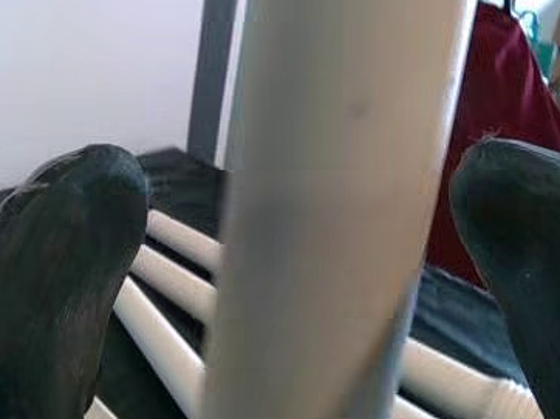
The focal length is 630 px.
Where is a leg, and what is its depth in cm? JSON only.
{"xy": [353, 146], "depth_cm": 8.6}
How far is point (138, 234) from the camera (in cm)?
9.7
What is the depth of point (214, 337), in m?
0.10
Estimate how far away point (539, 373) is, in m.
0.08
